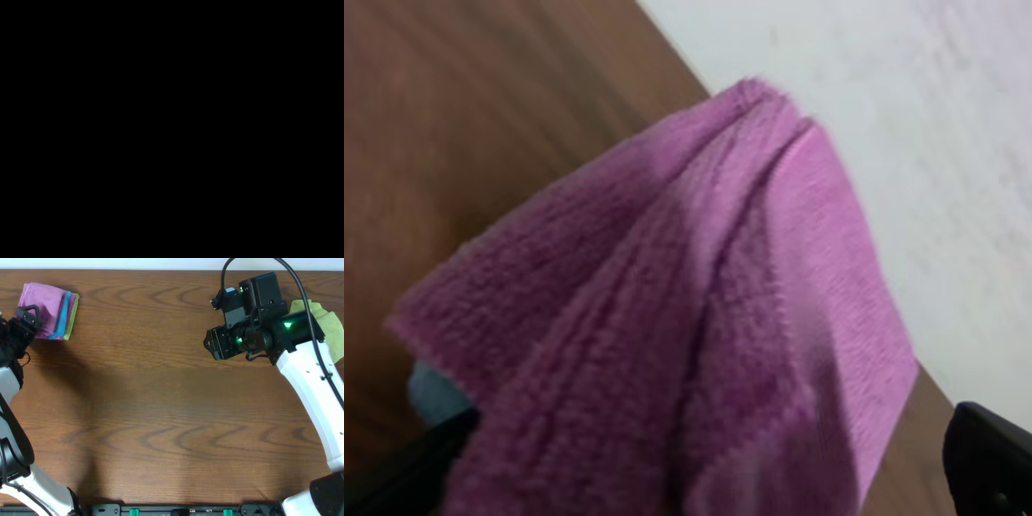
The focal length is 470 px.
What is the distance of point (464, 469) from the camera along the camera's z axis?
0.078 meters

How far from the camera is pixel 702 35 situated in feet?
1.163

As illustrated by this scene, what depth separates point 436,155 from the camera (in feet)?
0.658

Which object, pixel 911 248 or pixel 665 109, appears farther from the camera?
pixel 911 248

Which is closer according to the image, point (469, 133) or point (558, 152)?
point (469, 133)

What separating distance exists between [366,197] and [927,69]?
1.123 feet

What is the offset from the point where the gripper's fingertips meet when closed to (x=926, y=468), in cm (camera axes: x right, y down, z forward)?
(20.5, 15.3, 29.9)

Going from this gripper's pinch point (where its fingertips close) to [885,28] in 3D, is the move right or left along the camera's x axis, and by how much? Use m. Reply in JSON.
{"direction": "right", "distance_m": 0.132}

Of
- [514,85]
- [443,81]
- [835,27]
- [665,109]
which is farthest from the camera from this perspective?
[835,27]

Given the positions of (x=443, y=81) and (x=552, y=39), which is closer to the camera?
(x=443, y=81)

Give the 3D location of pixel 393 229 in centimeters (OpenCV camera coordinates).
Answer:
(-10.9, -1.1, 18.2)

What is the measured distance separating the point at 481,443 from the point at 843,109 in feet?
1.168

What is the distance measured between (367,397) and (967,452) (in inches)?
6.93

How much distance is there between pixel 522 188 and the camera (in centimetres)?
22.1

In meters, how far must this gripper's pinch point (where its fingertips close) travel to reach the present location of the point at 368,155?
0.171

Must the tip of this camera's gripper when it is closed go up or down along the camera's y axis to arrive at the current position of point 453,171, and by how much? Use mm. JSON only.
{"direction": "up", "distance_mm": 70}

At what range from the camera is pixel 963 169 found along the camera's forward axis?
0.351 meters

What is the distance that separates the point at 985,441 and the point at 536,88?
0.243 meters

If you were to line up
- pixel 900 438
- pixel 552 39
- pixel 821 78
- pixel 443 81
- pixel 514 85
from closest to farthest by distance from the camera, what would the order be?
pixel 443 81, pixel 514 85, pixel 552 39, pixel 821 78, pixel 900 438

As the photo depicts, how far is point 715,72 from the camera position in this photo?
0.363m

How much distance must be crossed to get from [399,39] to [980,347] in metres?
0.511

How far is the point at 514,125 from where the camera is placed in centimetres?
23.0

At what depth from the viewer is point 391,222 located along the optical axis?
18.2cm

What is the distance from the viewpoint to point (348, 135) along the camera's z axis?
18.2 cm

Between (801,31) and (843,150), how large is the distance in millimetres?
100

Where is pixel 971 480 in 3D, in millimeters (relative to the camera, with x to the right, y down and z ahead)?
(52, 41, 81)

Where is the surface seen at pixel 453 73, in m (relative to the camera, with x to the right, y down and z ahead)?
(-0.105, -0.083, 0.217)
